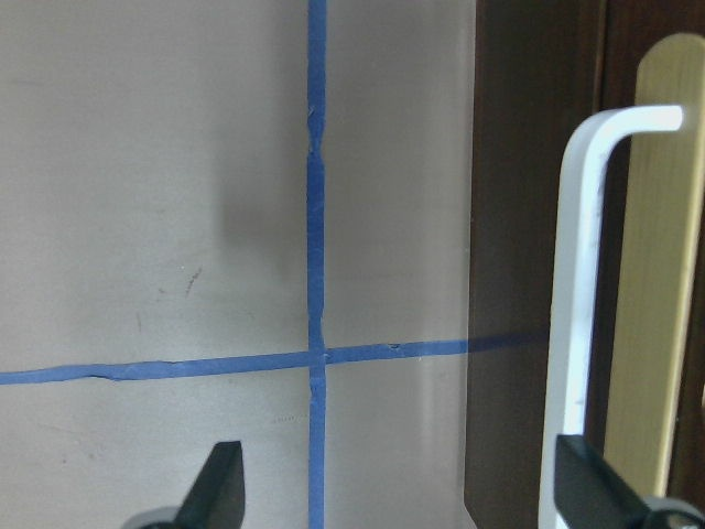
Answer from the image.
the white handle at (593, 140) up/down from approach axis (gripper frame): 4 inches up.
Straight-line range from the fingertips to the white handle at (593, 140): 5 inches.
